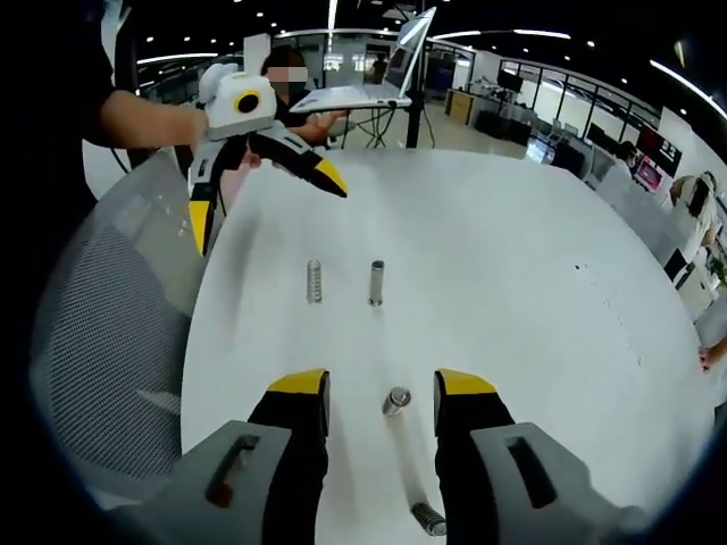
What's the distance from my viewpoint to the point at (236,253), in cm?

29.8 cm

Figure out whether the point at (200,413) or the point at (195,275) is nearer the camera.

The point at (200,413)

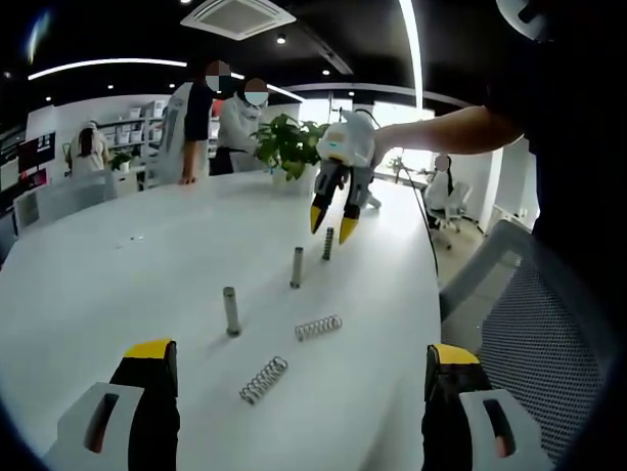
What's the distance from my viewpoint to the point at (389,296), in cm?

29.1 cm

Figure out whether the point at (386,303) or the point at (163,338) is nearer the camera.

The point at (163,338)

